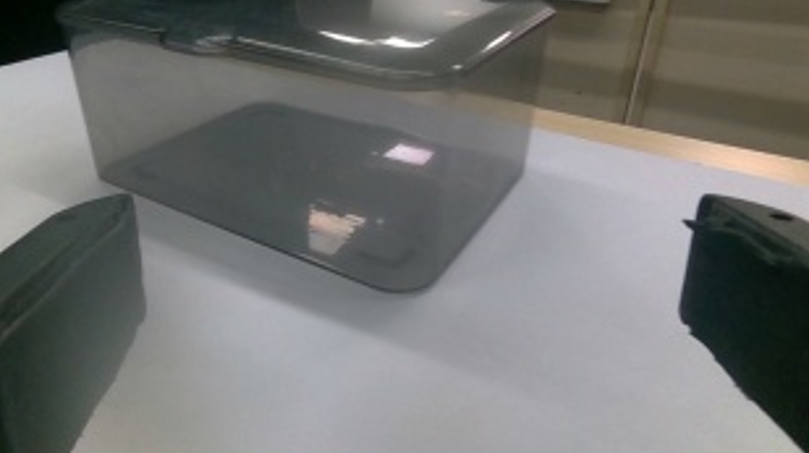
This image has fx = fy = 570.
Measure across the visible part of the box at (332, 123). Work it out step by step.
Actual size ≈ 25.2 cm
Opposite edges: (79, 99), (527, 142)
Apparent size = sqrt((527 - 79)^2 + (142 - 99)^2) = 450 px
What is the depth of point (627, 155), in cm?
37.7
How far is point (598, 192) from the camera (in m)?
0.33
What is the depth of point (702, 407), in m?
0.20
